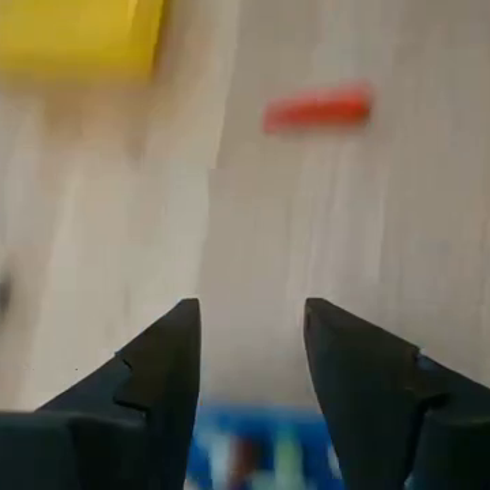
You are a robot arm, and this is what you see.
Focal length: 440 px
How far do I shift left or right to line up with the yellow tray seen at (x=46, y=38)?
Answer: left by 4.1 in
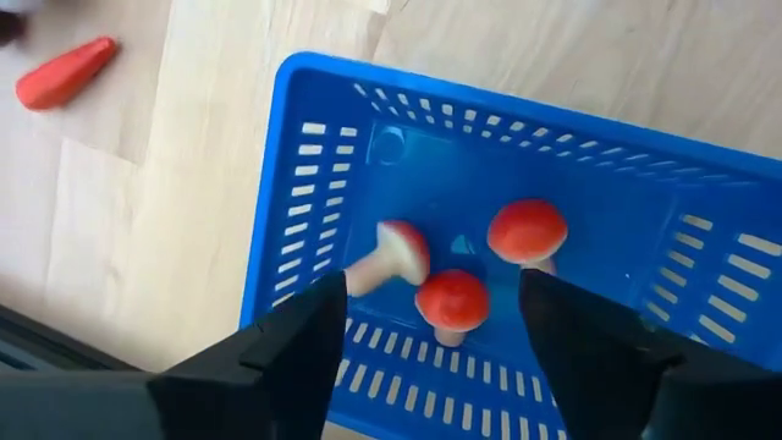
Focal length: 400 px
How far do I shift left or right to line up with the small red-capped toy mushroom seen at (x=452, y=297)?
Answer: right by 0.5 in
